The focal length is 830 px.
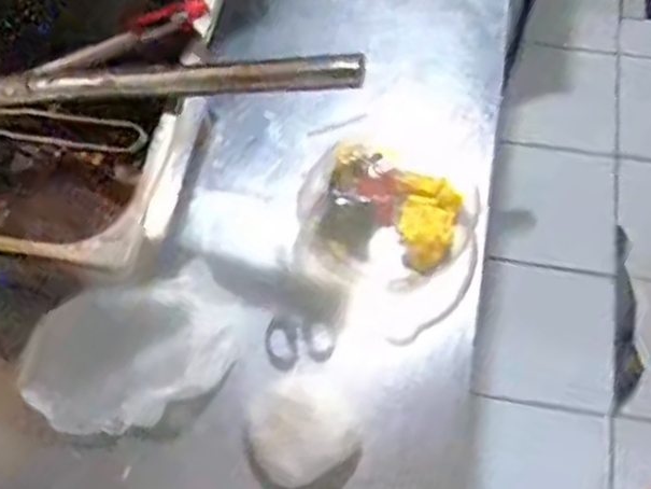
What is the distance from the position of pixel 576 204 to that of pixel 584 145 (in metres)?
0.151

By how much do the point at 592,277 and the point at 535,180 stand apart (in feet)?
0.967

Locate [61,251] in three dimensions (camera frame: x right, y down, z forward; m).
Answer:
(-0.205, 0.005, 0.643)

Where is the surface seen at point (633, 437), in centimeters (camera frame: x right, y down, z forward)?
(57.8, 36.3, 156.5)

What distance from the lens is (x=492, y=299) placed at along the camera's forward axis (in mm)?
1742

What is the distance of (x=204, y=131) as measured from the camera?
2.942 ft

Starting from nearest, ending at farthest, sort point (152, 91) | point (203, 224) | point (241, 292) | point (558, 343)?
point (152, 91) → point (241, 292) → point (203, 224) → point (558, 343)

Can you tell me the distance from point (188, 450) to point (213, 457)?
0.073 ft

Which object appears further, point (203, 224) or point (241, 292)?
point (203, 224)

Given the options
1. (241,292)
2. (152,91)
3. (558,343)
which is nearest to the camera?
(152,91)

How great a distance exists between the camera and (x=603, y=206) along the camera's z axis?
1866 millimetres

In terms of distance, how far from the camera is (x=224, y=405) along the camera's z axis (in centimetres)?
72.3

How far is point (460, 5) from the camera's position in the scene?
3.073ft

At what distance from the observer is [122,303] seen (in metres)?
0.723

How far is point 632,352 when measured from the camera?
1.585 metres

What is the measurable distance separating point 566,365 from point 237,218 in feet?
3.778

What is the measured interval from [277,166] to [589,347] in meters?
1.152

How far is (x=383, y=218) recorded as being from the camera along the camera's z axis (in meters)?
0.804

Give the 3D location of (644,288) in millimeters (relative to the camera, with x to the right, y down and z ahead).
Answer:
(645, 88, 1687)

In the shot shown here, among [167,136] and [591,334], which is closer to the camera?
[167,136]

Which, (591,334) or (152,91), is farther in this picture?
(591,334)

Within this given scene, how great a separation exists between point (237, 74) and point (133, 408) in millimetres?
300

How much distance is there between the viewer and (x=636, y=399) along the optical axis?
1555mm
